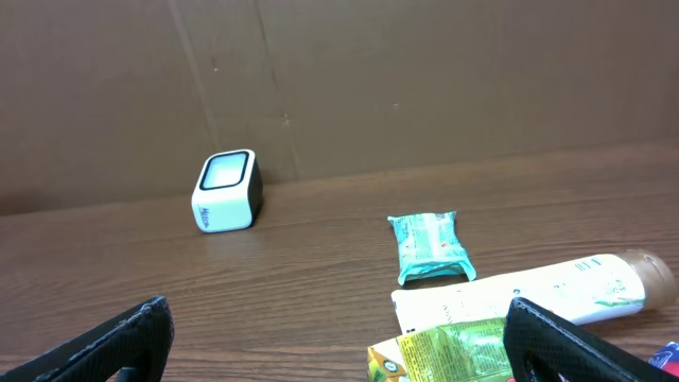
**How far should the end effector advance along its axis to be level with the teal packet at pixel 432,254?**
Along the gripper's pointing direction, the teal packet at pixel 432,254 lies ahead of the fingertips by 22.7cm.

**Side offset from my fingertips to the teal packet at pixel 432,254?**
The lateral move that lines the hand up with the teal packet at pixel 432,254 is 9.8cm right.

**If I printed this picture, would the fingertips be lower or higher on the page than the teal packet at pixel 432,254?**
In the picture, the fingertips appear lower than the teal packet at pixel 432,254.

